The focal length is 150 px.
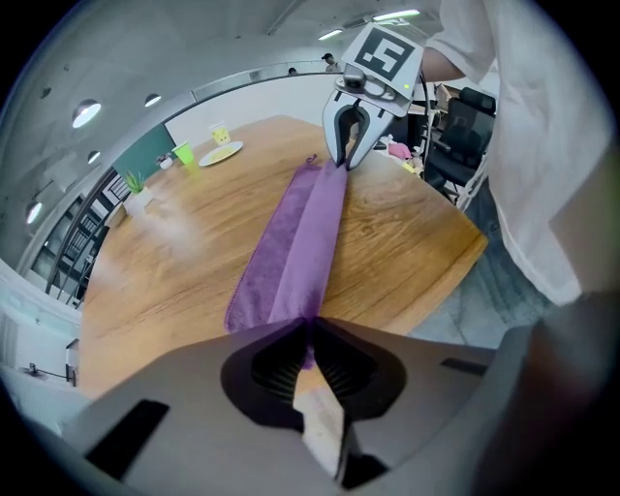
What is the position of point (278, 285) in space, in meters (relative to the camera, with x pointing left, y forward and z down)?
(0.031, 0.143, 0.039)

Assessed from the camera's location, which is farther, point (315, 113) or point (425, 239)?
point (315, 113)

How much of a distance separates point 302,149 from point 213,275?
32.9 centimetres

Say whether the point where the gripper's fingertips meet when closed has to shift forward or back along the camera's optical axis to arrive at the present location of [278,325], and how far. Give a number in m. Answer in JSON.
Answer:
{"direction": "back", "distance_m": 0.020}

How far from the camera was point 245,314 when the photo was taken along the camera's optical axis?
130 mm

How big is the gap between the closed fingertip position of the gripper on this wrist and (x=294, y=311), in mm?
23

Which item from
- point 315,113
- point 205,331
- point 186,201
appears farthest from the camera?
point 315,113

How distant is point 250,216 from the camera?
204 millimetres

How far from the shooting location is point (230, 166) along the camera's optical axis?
319 mm

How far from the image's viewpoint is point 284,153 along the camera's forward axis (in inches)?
12.29

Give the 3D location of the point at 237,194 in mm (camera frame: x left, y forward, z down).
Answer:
(129, 241, -97)

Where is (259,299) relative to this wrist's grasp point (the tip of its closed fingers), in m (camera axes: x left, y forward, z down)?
(0.057, 0.026, -0.001)

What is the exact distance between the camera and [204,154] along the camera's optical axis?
1.434 feet

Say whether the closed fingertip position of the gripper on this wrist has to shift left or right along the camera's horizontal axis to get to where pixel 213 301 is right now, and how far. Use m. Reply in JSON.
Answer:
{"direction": "left", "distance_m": 0.113}

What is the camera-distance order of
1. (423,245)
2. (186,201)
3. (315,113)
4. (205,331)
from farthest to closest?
(315,113) > (186,201) > (423,245) > (205,331)

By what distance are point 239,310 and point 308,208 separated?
136 mm

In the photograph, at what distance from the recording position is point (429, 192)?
19.7 cm

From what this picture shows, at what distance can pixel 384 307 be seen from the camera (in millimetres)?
122

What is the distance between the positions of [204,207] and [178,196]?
0.156 meters

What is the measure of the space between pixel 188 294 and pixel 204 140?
871mm

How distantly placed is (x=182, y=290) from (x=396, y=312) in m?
0.247

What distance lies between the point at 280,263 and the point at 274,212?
81 mm

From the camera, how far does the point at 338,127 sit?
6.81 inches

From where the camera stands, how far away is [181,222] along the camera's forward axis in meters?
0.224

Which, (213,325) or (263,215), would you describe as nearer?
(213,325)

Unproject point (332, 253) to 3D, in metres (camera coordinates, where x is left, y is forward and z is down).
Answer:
(-0.025, 0.150, 0.006)

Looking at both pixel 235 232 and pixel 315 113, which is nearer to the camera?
pixel 235 232
